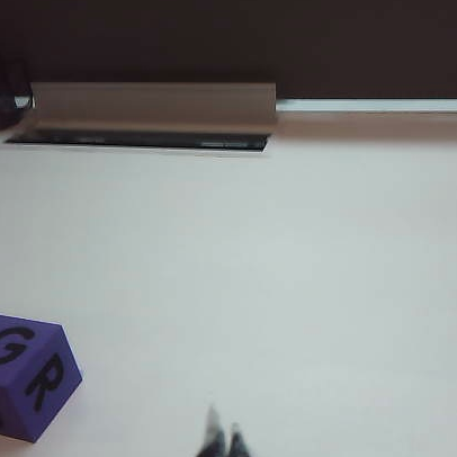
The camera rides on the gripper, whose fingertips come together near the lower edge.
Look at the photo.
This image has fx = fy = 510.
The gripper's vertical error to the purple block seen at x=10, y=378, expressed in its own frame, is 5.1 in down.
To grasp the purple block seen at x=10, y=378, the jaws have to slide left.
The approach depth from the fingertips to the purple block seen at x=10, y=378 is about 5.4 in.
